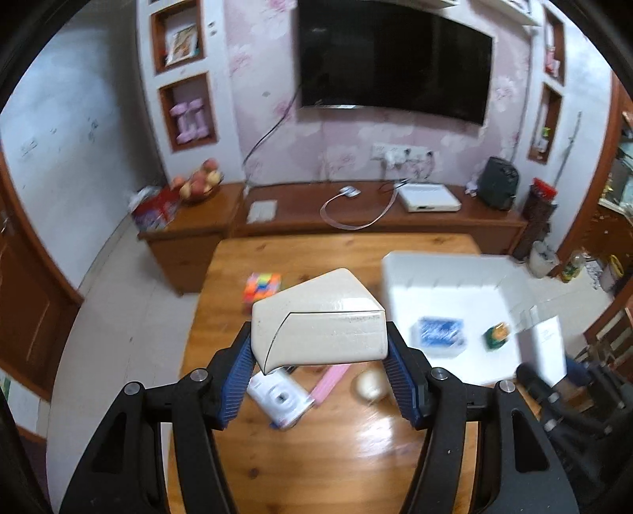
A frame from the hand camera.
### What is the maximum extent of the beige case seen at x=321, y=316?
about 5.7 cm

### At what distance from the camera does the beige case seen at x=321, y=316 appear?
about 10.1 cm

